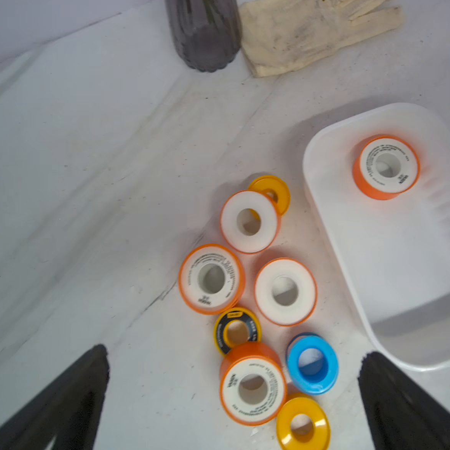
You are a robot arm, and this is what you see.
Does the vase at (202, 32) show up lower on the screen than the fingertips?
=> no
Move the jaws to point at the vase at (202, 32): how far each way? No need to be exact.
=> 5 cm left / 14 cm up
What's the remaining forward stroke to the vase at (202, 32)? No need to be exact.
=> 35 cm
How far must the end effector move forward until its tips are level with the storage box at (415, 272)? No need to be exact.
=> 19 cm
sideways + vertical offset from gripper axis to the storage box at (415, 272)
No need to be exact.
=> 21 cm right / 10 cm down
